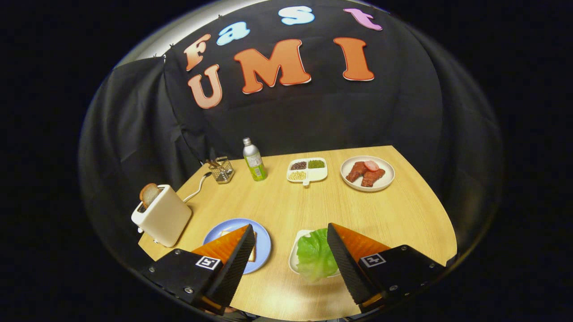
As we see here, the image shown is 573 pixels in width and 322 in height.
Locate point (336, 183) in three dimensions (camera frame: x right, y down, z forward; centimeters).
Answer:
(15.6, 6.4, 47.9)

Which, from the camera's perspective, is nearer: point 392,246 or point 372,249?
point 372,249

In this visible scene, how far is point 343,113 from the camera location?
0.633 m

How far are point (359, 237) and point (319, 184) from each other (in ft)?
1.300

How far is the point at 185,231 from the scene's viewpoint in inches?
14.63

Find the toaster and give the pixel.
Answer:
(162,216)

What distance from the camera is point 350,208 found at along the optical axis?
37.1cm

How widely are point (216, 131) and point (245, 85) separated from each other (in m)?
0.427

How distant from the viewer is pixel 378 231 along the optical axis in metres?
0.279

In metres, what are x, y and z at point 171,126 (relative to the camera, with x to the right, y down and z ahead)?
(-0.955, -0.370, 0.840)

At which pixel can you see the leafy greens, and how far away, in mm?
(316,256), 258 mm

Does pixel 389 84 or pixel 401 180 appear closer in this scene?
pixel 401 180

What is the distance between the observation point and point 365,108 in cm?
59.0

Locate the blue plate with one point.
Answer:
[264, 237]

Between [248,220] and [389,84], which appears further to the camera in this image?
[389,84]

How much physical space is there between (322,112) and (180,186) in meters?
1.214

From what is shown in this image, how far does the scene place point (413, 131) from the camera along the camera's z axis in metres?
0.581

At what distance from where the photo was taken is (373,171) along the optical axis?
45.4cm

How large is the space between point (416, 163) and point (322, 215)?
0.815m

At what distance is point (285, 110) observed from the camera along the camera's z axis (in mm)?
686
